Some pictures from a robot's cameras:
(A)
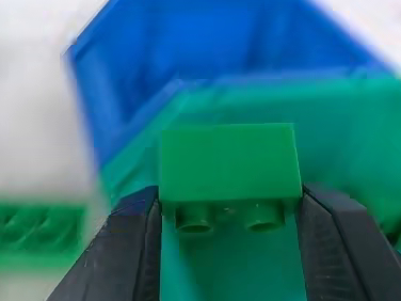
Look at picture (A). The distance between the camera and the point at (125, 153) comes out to 20.0 centimetres.
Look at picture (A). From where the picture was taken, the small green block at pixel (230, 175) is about 9.5 centimetres away.
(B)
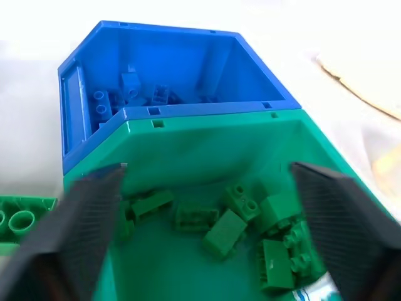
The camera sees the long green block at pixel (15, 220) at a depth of 14.4 centimetres.
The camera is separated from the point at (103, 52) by 21.1 centimetres.
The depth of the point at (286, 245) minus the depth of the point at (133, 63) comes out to -5.0 centimetres.
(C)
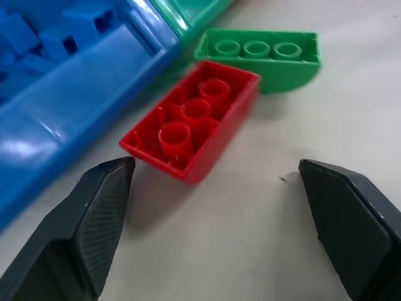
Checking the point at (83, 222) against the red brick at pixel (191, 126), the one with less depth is the point at (83, 222).
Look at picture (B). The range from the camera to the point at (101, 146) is 13.9 centimetres.
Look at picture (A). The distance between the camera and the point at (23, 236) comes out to 19.2 centimetres.
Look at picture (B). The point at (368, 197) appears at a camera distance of 6.7 centimetres.
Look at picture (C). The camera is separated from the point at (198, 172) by 9.4 centimetres.
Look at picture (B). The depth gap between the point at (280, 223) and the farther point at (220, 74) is 9.0 centimetres.
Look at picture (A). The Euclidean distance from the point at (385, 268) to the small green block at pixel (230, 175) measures 4.1 centimetres.
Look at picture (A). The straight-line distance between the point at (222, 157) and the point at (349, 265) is 4.1 centimetres.
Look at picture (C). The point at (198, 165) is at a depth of 8.8 centimetres.
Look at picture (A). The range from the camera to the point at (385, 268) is 6.2 centimetres.
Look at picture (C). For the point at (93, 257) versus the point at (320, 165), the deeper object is the point at (320, 165).
